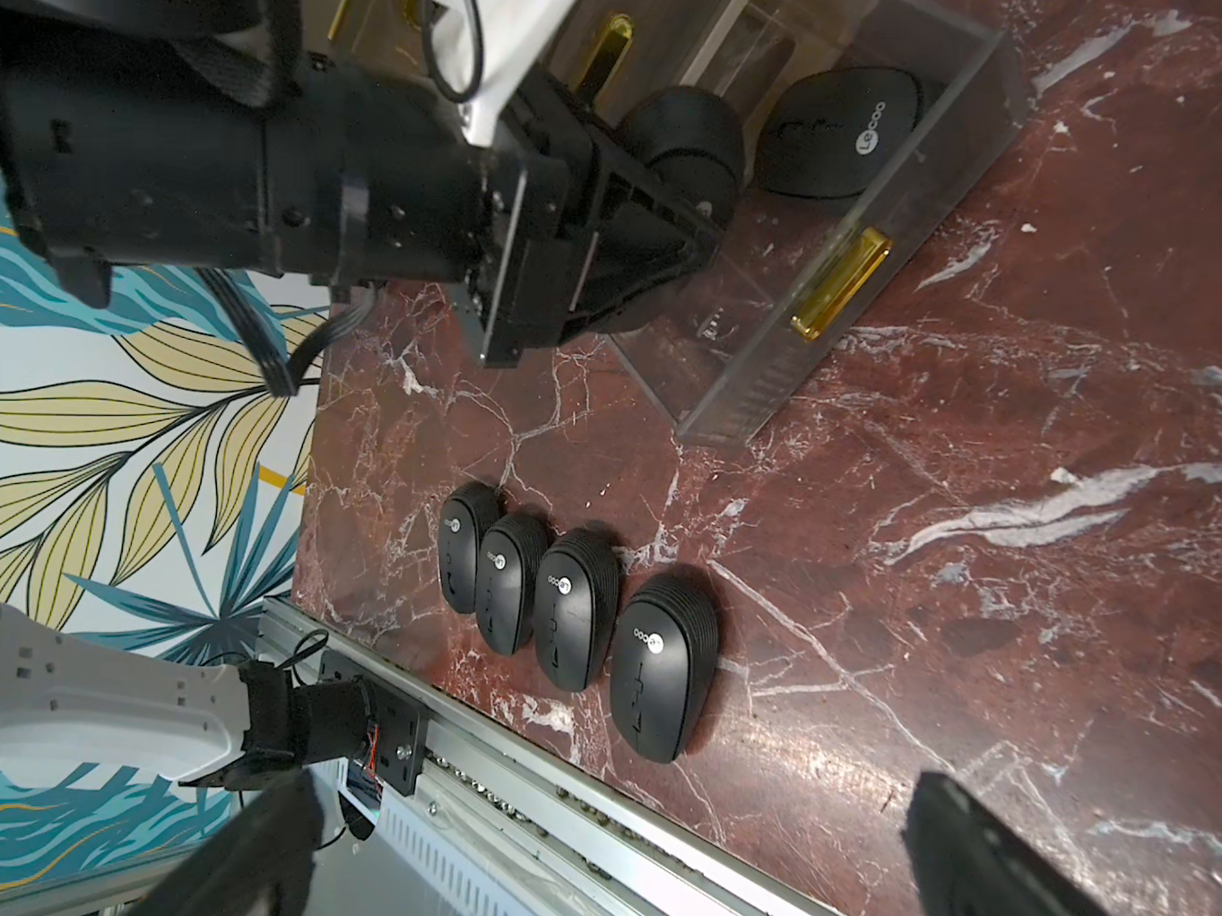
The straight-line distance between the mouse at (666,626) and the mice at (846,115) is 0.249 metres.
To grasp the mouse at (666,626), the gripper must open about 0.058 metres.
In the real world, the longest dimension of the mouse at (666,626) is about 0.098 metres.
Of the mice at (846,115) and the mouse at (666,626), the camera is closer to the mice.
